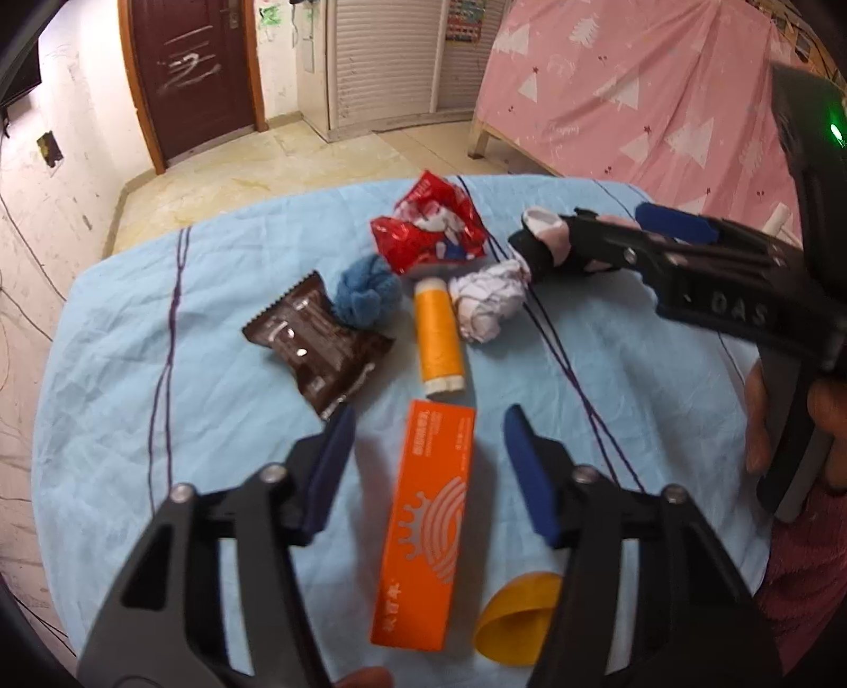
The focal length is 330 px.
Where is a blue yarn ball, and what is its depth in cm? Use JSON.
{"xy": [369, 295], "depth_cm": 13.2}
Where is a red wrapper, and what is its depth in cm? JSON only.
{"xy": [436, 225], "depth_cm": 15.8}
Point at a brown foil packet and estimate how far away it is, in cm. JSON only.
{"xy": [331, 359], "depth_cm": 13.3}
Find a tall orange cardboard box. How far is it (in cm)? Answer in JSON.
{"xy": [424, 528], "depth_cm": 9.1}
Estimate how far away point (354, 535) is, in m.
0.105
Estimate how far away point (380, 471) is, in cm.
12.1
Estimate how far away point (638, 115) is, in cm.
88.2
